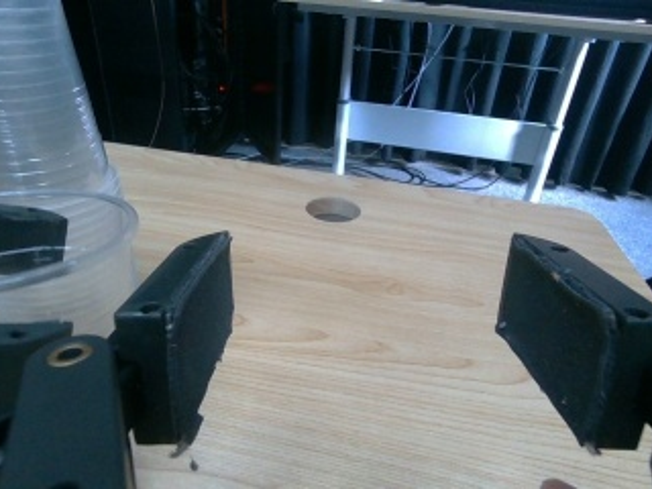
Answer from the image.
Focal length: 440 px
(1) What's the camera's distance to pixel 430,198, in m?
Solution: 0.443
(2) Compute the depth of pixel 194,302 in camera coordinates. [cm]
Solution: 8.0
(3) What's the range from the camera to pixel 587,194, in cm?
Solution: 201.7
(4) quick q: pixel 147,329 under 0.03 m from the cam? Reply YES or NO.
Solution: NO
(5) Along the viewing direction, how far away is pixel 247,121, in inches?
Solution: 77.8
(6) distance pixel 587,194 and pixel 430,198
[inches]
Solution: 75.7
